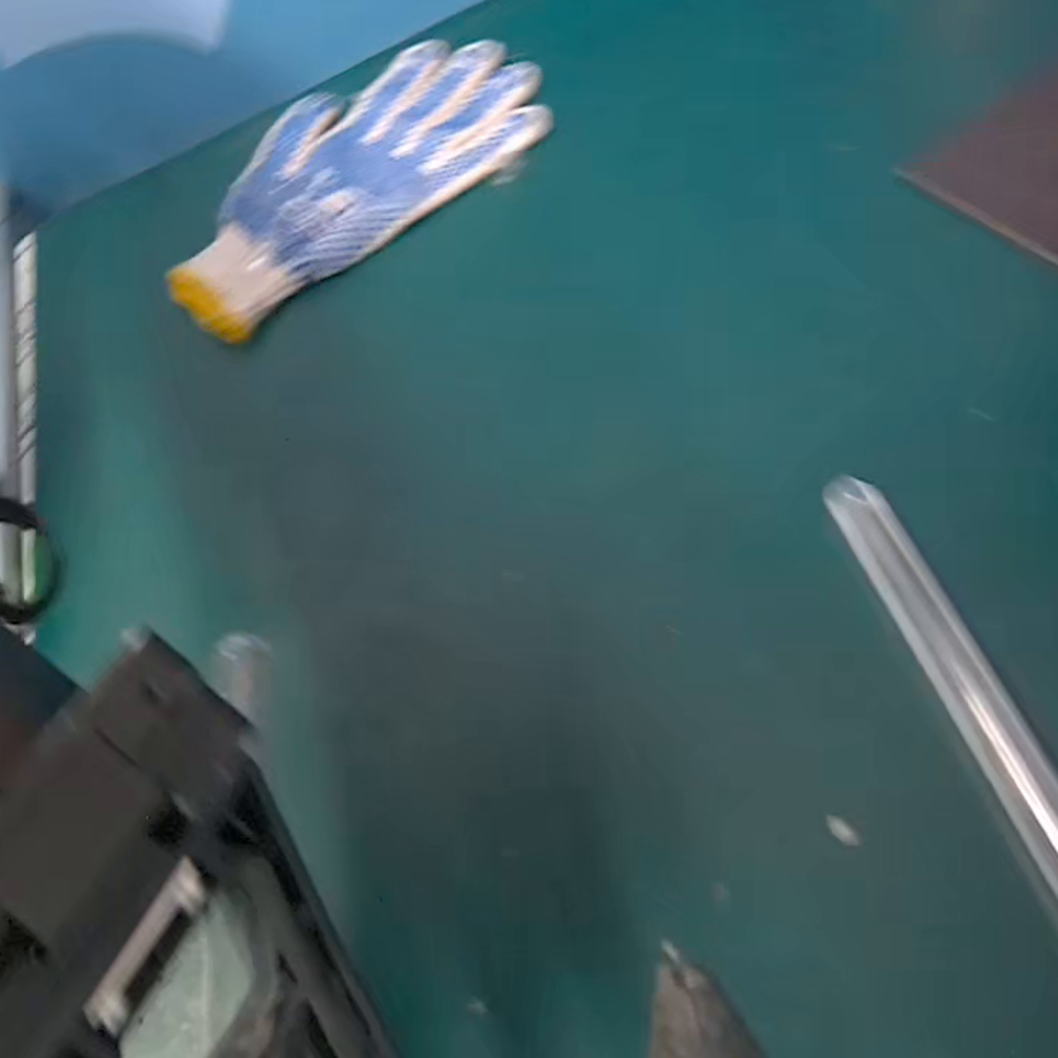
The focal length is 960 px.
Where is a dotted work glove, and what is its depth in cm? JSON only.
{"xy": [369, 175], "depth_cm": 52.1}
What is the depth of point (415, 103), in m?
0.552
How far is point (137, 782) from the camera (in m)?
0.167
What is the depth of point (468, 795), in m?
0.317
